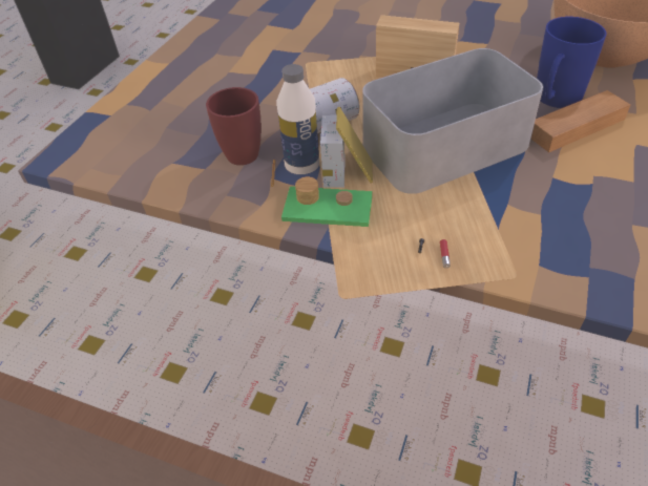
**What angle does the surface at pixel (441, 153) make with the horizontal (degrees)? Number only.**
90

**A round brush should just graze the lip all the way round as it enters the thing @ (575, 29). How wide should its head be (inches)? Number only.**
3.7

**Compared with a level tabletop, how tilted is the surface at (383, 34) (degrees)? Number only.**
90

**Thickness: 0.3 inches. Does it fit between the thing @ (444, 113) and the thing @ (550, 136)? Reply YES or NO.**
NO.

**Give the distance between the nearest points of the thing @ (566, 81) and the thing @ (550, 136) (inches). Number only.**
0.8

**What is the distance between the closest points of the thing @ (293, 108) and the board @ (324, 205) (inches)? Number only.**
1.5

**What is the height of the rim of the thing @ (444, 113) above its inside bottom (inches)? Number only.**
4.3

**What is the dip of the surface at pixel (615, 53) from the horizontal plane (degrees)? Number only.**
62

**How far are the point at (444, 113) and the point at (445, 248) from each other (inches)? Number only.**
12.8

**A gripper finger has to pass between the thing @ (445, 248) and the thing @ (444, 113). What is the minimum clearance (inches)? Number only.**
4.2

